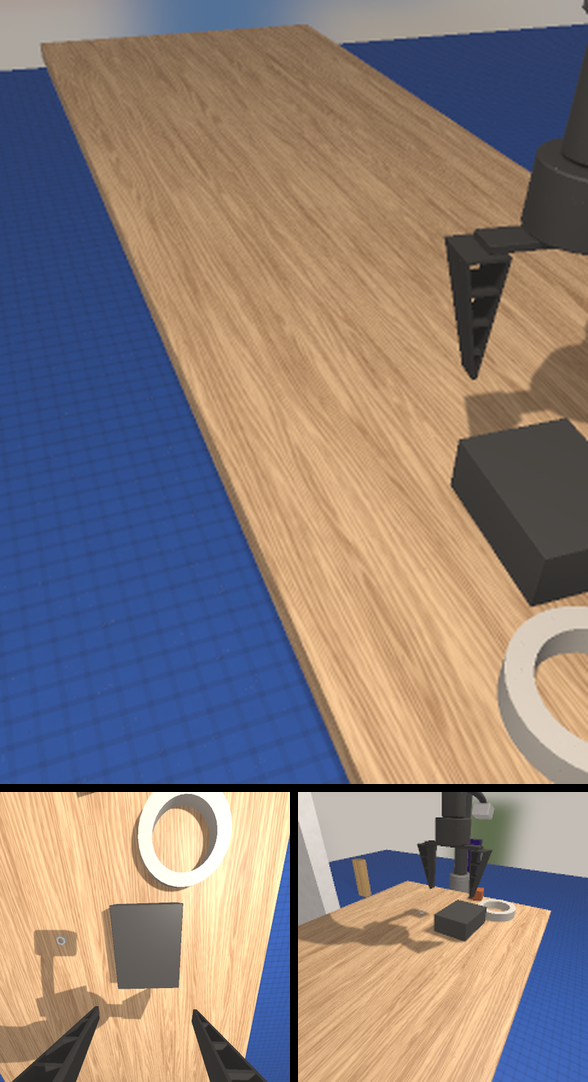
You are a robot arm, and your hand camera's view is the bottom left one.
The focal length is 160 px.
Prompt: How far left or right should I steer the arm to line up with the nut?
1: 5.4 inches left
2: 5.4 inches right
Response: 1: 5.4 inches left

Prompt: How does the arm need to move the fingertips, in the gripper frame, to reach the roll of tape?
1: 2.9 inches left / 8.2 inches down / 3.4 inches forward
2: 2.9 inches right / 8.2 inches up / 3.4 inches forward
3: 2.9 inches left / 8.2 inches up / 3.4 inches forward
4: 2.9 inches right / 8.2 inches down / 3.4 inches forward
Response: 2: 2.9 inches right / 8.2 inches up / 3.4 inches forward

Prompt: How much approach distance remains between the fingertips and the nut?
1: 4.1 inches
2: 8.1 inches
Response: 1: 4.1 inches

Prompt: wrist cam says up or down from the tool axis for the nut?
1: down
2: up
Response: 2: up

